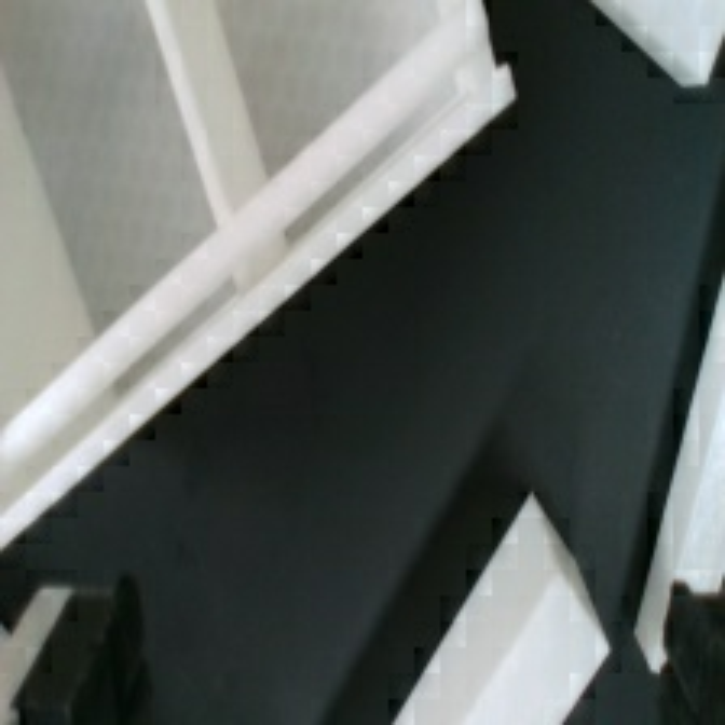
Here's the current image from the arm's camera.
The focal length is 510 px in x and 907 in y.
Query: Estimate depth: the panel located at <551, 632>. Give it in cm. Round it.
Result: Around 14 centimeters.
Query: Estimate depth: point <597, 648>. Give it in cm. Round it.
Result: Around 14 centimeters.
Query: Estimate depth: point <370, 571>. Give it in cm. Round it.
Result: Around 18 centimeters.
